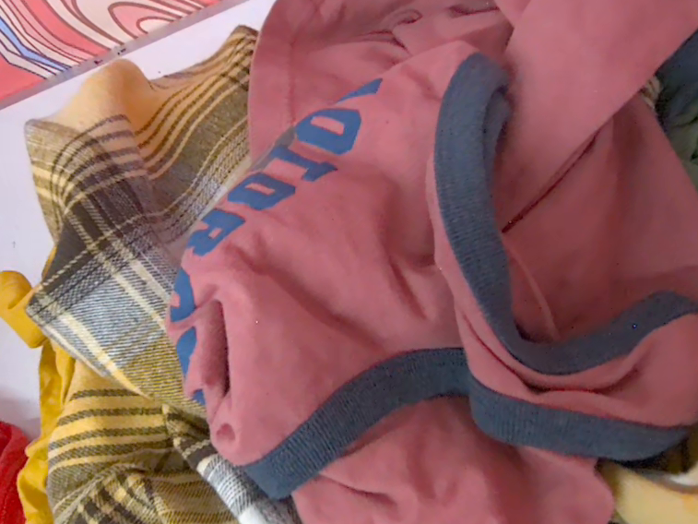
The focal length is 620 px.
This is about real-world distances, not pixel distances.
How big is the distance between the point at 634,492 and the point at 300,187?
145 millimetres

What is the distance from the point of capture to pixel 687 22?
228 mm

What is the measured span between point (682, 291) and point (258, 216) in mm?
157

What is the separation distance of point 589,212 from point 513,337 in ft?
0.21

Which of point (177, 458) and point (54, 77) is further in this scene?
point (54, 77)

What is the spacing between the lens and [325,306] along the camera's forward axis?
0.21 meters

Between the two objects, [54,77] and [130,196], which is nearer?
[130,196]

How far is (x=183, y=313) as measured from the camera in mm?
210

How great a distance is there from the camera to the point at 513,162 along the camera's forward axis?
0.23m

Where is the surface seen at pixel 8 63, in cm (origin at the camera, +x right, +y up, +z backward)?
(-36.1, 19.6, -63.2)

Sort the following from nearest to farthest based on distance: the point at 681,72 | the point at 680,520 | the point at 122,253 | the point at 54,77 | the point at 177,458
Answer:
the point at 680,520
the point at 122,253
the point at 177,458
the point at 681,72
the point at 54,77

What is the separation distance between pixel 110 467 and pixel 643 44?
243mm

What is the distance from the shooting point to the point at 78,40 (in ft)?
1.96

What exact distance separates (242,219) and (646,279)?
153 millimetres

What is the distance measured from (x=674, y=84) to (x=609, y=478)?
6.34 inches

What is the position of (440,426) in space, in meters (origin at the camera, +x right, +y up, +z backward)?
(0.030, -0.052, -0.213)

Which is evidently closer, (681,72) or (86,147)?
(86,147)

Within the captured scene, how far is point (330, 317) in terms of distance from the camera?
0.704 feet

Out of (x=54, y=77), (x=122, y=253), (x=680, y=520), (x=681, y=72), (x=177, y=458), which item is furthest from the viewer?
(x=54, y=77)

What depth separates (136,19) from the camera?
570 millimetres

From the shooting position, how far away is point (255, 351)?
0.20m

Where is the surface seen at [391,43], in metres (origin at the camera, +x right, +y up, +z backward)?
(0.021, 0.109, -0.335)

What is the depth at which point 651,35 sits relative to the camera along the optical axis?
223 millimetres
